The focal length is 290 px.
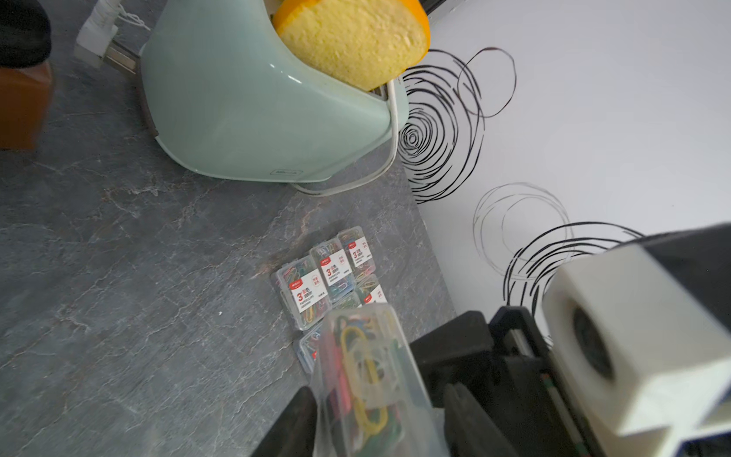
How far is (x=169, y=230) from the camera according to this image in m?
0.273

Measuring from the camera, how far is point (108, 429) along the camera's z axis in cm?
20.9

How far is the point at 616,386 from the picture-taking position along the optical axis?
6.1 centimetres

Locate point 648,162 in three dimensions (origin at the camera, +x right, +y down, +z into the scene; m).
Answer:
(0.490, -0.107, 0.480)

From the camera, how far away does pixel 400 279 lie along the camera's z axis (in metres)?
0.528

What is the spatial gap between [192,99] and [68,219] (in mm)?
121

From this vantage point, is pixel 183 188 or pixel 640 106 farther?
pixel 640 106

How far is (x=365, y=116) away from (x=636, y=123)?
1.678 feet

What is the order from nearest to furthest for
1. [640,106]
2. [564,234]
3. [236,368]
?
[236,368] < [640,106] < [564,234]

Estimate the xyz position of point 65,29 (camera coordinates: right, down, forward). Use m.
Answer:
(-0.248, -0.155, 0.258)

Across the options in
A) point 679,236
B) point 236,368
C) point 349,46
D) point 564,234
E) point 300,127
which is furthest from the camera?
point 564,234

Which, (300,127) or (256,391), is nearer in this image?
(300,127)

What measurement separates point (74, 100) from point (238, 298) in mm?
202

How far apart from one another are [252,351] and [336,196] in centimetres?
24.0

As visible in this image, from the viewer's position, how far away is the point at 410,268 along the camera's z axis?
1.865 ft

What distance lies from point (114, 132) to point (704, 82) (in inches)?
30.44

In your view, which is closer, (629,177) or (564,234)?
(629,177)

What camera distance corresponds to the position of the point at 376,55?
0.236 meters

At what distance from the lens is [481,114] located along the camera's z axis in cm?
61.2

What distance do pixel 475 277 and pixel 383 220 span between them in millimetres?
297

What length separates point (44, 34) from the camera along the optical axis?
0.158 m

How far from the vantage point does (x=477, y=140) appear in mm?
626

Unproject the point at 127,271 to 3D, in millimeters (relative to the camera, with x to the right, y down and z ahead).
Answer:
(-189, 32, 242)
